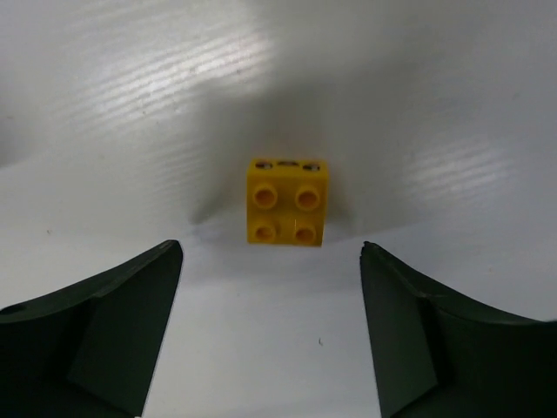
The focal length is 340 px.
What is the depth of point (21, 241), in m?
0.17
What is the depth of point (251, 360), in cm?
20.5
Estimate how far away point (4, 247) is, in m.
0.17
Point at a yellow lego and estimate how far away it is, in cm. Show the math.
Position in the image: (287, 191)
Edges: (285, 244), (288, 160)
Size in the image = √((288 - 285)² + (244 - 160)²) = 84 px
True size ≈ 3.4 cm
Depth = focal length · true size / size in the image = 340 · 3.4 / 84 = 13.8 cm
